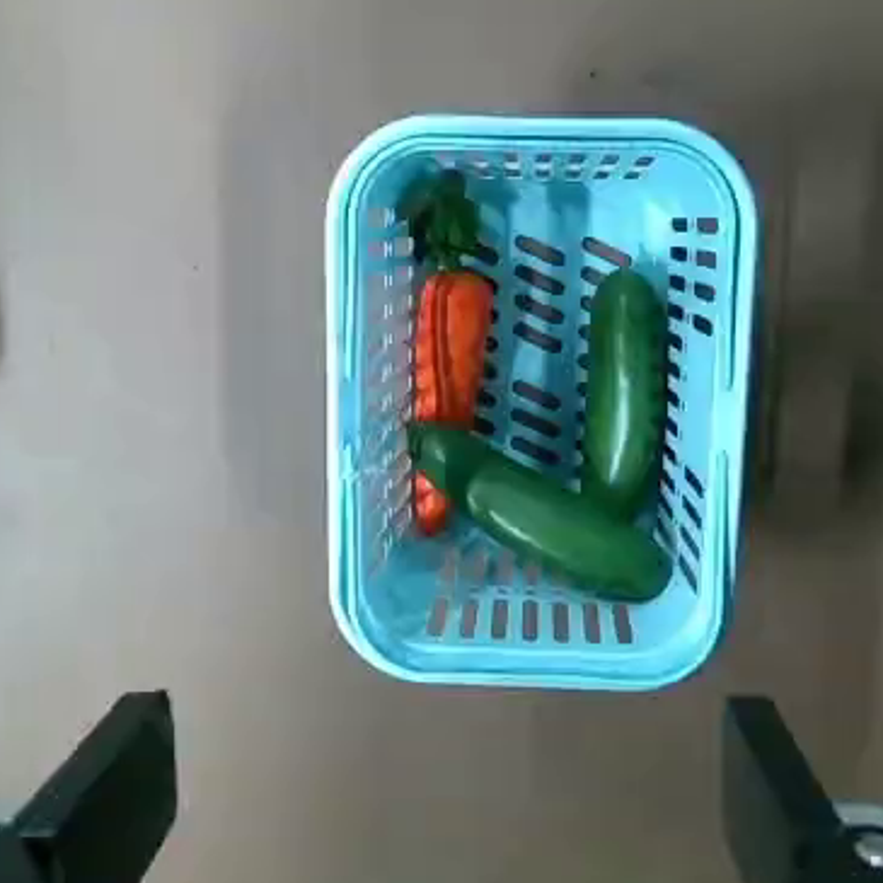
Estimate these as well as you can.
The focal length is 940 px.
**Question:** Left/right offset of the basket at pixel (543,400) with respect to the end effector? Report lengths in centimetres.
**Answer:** 3.0 centimetres right, approximately.

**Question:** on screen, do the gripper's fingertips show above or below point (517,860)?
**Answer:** The gripper's fingertips appear above point (517,860) in the image.

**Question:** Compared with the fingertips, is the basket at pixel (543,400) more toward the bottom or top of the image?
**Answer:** The basket at pixel (543,400) is closer to the top edge than the fingertips.

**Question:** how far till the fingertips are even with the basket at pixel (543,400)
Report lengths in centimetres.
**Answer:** Still 44.1 centimetres.

